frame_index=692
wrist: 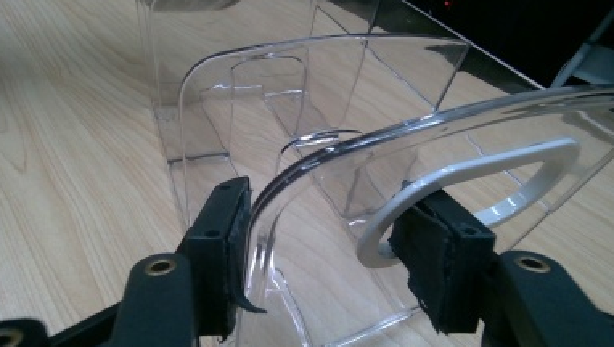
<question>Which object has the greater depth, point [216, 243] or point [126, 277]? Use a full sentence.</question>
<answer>Of point [216, 243] and point [126, 277], the more distant from the viewpoint is point [126, 277].</answer>
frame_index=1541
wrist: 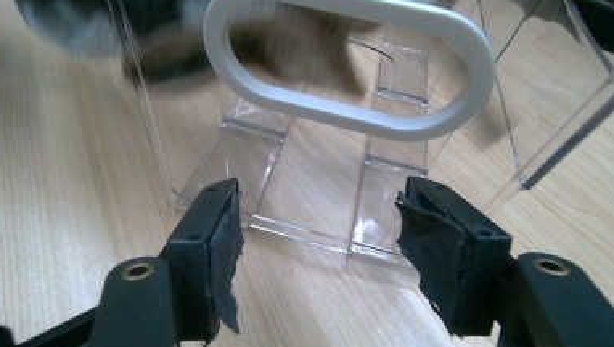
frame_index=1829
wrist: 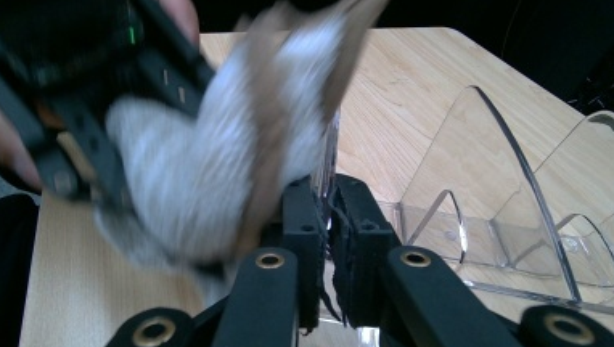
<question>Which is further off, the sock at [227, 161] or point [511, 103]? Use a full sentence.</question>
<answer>Looking at the sock at [227, 161] and point [511, 103], the one further back is point [511, 103].</answer>
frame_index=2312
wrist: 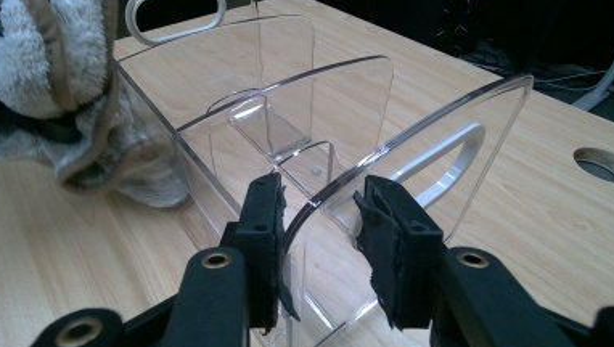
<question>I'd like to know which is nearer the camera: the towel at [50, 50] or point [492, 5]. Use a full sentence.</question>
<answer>Weighing the towel at [50, 50] against point [492, 5] for camera distance, the nearer is the towel at [50, 50].</answer>
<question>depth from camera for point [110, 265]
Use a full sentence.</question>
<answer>As far as I can tell, point [110, 265] is 23.3 cm from the camera.</answer>
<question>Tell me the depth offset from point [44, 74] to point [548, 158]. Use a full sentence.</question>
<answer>How much farther point [548, 158] is than point [44, 74] from the camera: 17.4 cm.</answer>
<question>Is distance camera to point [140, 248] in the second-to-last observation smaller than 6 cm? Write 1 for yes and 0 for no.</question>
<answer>0</answer>
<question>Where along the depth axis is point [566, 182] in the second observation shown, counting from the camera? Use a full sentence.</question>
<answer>The estimated depth of point [566, 182] in the second observation shown from the camera is 25.0 cm.</answer>
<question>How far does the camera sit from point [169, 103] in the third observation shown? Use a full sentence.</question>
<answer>Point [169, 103] in the third observation shown lies at roughly 13.7 cm from the camera.</answer>
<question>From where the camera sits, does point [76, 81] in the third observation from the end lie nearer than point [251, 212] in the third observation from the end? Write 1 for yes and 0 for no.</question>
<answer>0</answer>
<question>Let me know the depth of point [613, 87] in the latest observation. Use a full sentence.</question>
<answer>Along the camera's viewing axis, point [613, 87] in the latest observation is 162.7 cm out.</answer>
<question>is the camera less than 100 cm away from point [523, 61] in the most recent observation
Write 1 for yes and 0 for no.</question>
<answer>0</answer>
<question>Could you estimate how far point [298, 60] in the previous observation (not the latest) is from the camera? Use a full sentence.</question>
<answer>Along the camera's viewing axis, point [298, 60] in the previous observation (not the latest) is 9.0 cm out.</answer>
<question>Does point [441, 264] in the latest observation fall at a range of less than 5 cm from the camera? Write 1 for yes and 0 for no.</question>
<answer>0</answer>
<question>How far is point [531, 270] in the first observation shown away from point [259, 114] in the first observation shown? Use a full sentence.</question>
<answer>The actual distance between point [531, 270] in the first observation shown and point [259, 114] in the first observation shown is close to 26.2 cm.</answer>
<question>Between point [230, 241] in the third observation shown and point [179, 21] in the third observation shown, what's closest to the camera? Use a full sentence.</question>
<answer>Of the two, point [230, 241] in the third observation shown and point [179, 21] in the third observation shown, the one nearest the camera is point [230, 241] in the third observation shown.</answer>
